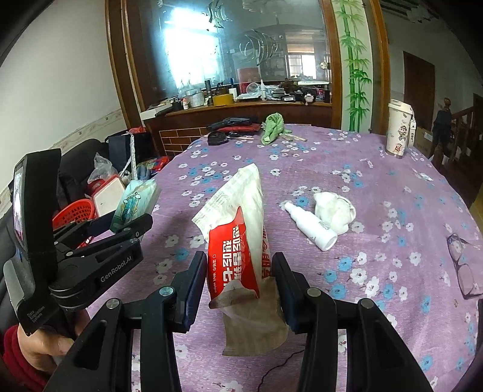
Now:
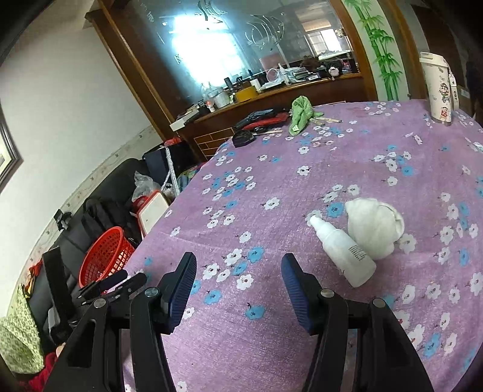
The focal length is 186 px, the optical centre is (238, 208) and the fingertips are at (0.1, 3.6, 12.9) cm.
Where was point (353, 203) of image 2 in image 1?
[320, 194]
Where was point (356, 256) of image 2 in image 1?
[324, 227]
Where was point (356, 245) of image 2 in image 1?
[323, 221]
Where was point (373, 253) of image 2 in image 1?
[334, 228]
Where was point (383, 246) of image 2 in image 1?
[341, 225]
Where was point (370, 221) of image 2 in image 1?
[333, 206]
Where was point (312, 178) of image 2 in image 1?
[282, 179]
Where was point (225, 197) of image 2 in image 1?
[203, 184]
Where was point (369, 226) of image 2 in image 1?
[331, 209]
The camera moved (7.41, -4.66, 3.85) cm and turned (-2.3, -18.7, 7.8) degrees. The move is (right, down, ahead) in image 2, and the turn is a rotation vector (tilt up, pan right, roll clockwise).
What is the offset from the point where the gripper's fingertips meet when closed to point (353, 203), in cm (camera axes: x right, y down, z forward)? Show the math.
In image 1: (320, 194)
Lens distortion: too large to triangulate
Depth by eye ≈ 16.4 cm
Right of the camera ≈ 11.8 cm
Down from the camera ≈ -0.5 cm
From the fingertips = (right, down, depth) - fingertips = (11.8, -0.5, 16.4) - (0.1, 3.6, 12.9) = (11.7, -4.1, 3.5) cm
Would the fingertips close on that exact spot? no
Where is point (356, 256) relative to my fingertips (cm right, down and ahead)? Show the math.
In image 1: (324, 227)
Lens distortion: too large to triangulate
Depth by eye ≈ 13.8 cm
Right of the camera ≈ 10.6 cm
Down from the camera ≈ 4.3 cm
From the fingertips = (right, down, depth) - fingertips = (10.6, 4.3, 13.8) - (0.1, 3.6, 12.9) = (10.5, 0.7, 0.9) cm
Would the fingertips close on that exact spot? no
